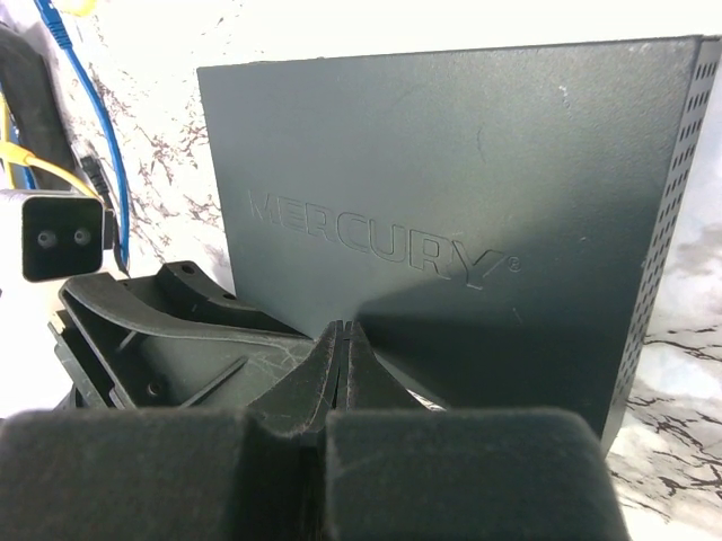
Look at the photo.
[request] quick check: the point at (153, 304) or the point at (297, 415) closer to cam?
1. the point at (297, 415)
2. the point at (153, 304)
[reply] 1. the point at (297, 415)
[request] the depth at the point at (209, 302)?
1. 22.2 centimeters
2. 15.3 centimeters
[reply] 1. 22.2 centimeters
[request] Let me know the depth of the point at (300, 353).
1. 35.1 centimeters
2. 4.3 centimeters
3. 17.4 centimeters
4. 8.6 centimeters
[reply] 3. 17.4 centimeters
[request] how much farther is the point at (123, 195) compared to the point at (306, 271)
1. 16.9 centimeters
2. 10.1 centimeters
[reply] 1. 16.9 centimeters
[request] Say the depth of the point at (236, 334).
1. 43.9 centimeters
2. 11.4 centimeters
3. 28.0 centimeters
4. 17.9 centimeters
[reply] 4. 17.9 centimeters
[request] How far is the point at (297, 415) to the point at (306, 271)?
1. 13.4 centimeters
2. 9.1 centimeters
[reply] 2. 9.1 centimeters
